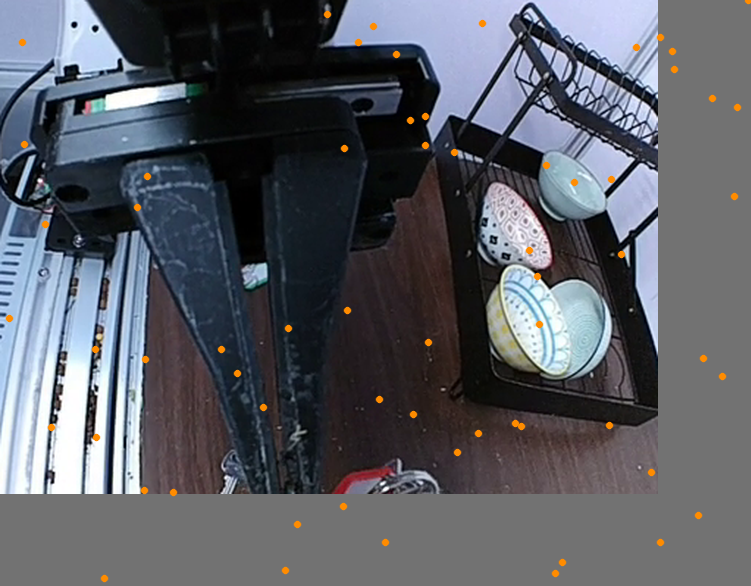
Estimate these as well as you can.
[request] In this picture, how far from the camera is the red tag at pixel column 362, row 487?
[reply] The red tag at pixel column 362, row 487 sits about 38cm away.
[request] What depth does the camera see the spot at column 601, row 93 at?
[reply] The camera is 71cm from the spot at column 601, row 93.
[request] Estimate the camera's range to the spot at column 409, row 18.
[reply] Approximately 62cm.
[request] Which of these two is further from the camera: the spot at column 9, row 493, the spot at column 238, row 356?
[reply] The spot at column 9, row 493, it's more distant.
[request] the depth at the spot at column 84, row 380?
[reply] It's roughly 36cm from the lens.
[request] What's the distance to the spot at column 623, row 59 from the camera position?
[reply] 70cm from the camera.
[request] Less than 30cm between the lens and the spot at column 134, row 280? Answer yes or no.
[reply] no
